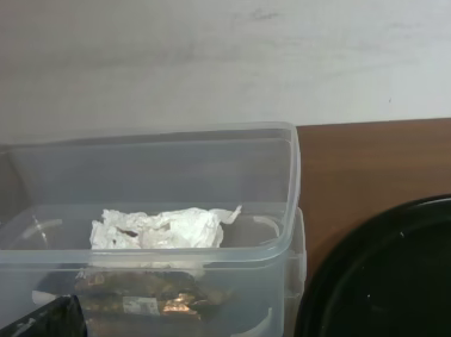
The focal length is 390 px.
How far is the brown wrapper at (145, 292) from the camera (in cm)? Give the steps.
True size ≈ 9.4 cm
Opposite edges: (75, 288), (227, 298)
Size in the image = √((227 - 75)² + (298 - 288)²) = 152 px
Depth = focal length × true size / size in the image = 390 × 9.4 / 152 = 24.1 cm
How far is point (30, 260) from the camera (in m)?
0.23
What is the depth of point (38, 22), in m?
0.56
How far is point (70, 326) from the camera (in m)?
0.09
